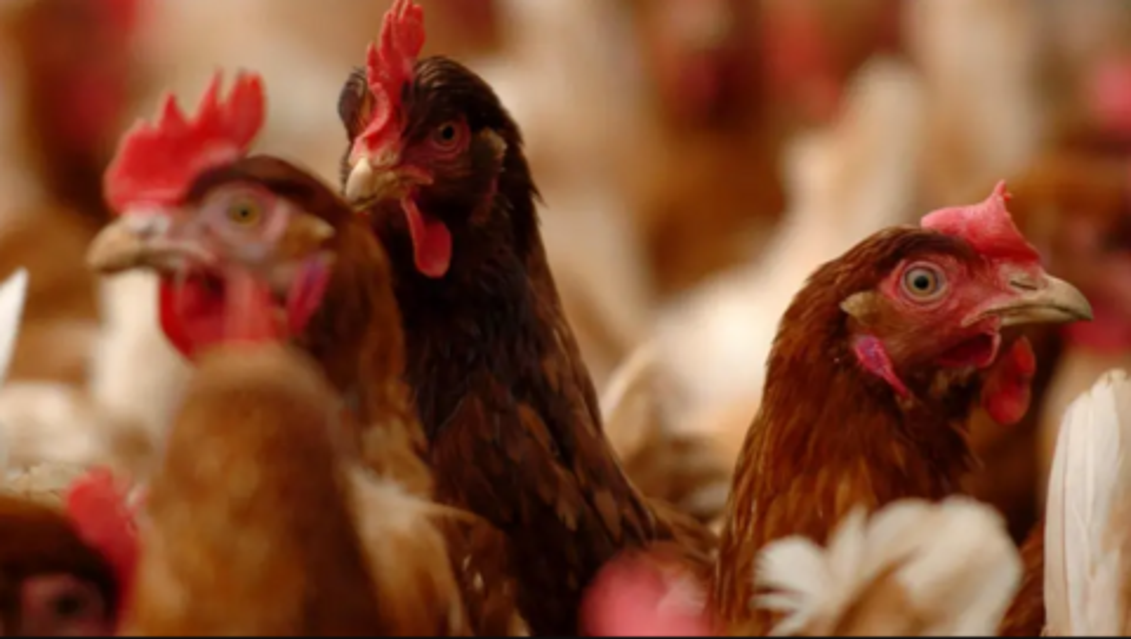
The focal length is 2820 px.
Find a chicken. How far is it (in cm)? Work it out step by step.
Pixel: (889, 380)
Edges: (715, 602), (1016, 229)
Size in the image = sqrt((1016 - 715)^2 + (602 - 229)^2) = 479 px
Real size: about 15.5 cm
Distance = focal length * real size / size in the image = 2820 * 15.5 / 479 = 91.3 cm
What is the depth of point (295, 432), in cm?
78.3
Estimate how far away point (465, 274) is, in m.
0.940
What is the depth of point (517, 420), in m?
0.941
